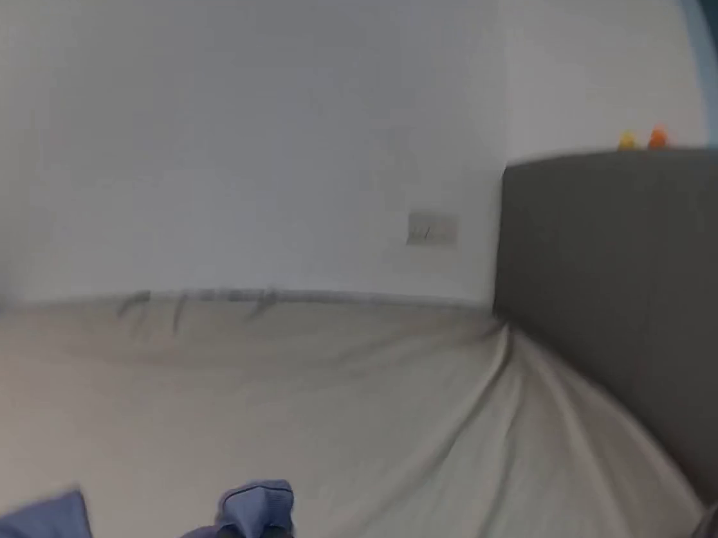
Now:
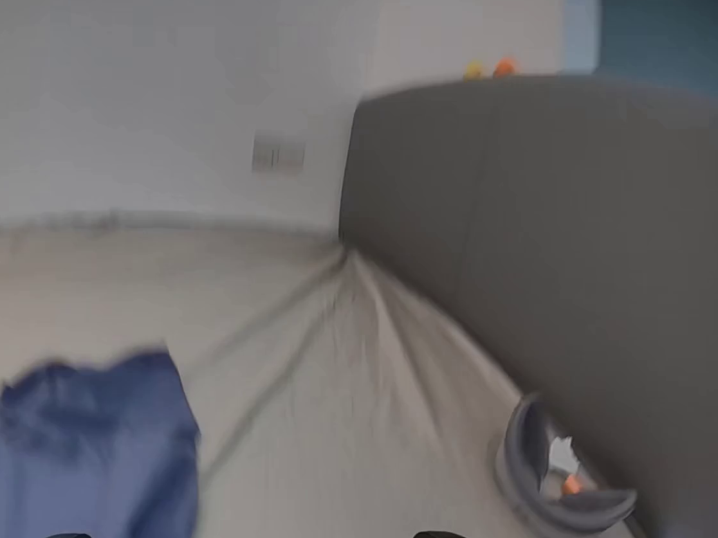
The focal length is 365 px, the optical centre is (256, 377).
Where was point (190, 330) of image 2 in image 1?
[393, 433]
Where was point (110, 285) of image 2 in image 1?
[292, 374]
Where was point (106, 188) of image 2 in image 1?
[259, 262]
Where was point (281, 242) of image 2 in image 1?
[444, 322]
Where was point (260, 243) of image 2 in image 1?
[426, 325]
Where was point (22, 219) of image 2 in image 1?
[173, 288]
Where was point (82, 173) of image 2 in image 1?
[234, 246]
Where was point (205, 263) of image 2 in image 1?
[382, 350]
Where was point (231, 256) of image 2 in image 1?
[404, 341]
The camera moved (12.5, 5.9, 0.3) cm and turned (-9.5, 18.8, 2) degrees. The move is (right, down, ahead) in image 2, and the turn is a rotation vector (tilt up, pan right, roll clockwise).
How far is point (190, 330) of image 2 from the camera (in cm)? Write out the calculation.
Same point in image 1: (393, 433)
Lens distortion: too large to triangulate
Depth ~ 53.4 cm
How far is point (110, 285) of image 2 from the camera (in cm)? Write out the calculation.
Same point in image 1: (292, 374)
Lens distortion: too large to triangulate
Depth ~ 65.5 cm
